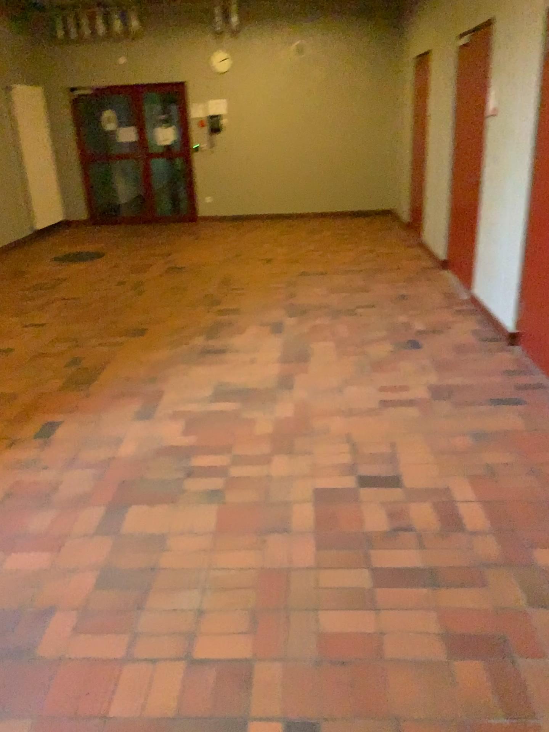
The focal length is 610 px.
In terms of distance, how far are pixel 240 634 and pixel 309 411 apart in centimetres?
160

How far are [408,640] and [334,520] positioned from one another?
653 millimetres

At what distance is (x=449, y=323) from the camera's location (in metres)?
4.81

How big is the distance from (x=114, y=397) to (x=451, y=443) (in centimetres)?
198

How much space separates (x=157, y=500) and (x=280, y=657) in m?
1.02

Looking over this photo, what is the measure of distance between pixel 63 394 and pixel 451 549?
8.28 feet

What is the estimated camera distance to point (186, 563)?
2.30 m

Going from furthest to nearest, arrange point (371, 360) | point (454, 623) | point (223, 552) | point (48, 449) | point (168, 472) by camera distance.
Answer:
point (371, 360)
point (48, 449)
point (168, 472)
point (223, 552)
point (454, 623)

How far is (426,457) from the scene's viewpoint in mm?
2934

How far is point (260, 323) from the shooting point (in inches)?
196

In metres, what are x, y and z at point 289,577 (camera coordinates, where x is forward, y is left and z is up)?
(2.21, -0.06, -0.80)

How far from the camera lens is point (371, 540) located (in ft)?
7.79

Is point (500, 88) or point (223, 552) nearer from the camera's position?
point (223, 552)

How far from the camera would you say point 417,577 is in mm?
2172

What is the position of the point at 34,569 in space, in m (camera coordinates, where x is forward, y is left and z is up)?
(2.30, 0.90, -0.80)

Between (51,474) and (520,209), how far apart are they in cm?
326

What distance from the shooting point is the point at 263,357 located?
4250 millimetres

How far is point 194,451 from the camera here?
10.1ft

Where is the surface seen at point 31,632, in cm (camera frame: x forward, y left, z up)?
(202, 80, -91)

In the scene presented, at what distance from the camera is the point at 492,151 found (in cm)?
442

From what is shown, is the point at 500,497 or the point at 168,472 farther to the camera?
the point at 168,472

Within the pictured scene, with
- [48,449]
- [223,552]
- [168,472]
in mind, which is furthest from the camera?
[48,449]
